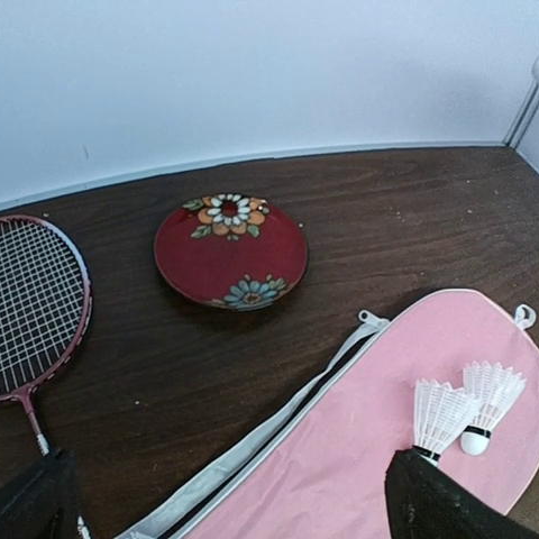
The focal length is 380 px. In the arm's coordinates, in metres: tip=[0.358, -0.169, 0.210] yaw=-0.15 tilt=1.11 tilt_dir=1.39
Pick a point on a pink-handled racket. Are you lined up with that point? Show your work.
Pink-handled racket: pixel (9, 302)
Where the gripper would land if it went straight down: (218, 518)
Error right in the image: about -0.218 m
Error up in the image: about 0.180 m
Image right, in the arm's axes = (cos(yaw), sin(yaw)) = (cos(-0.15), sin(-0.15)) = (0.989, -0.149)
Image up, in the arm's axes = (-sin(yaw), cos(yaw)) = (0.149, 0.989)
Move = error right * image right + error up * image up = -0.218 * (0.989, -0.149) + 0.180 * (0.149, 0.989) = (-0.189, 0.211) m
Goal = tip + move = (0.358, -0.169) + (-0.189, 0.211) = (0.169, 0.042) m
Distance to move = sqrt((-0.189)^2 + 0.211^2) = 0.283 m
Lined up (within 0.02 m)? 0.283 >= 0.02, so no
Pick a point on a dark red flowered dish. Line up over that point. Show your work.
Dark red flowered dish: pixel (231, 252)
Where the gripper would land if it went straight down: (218, 518)
Error right in the image: about 0.008 m
Error up in the image: about 0.256 m
Image right, in the arm's axes = (cos(yaw), sin(yaw)) = (cos(-0.15), sin(-0.15)) = (0.989, -0.149)
Image up, in the arm's axes = (-sin(yaw), cos(yaw)) = (0.149, 0.989)
Move = error right * image right + error up * image up = 0.008 * (0.989, -0.149) + 0.256 * (0.149, 0.989) = (0.046, 0.252) m
Goal = tip + move = (0.358, -0.169) + (0.046, 0.252) = (0.404, 0.083) m
Distance to move = sqrt(0.046^2 + 0.252^2) = 0.256 m
Lined up already (within 0.02 m)? 0.256 >= 0.02, so no
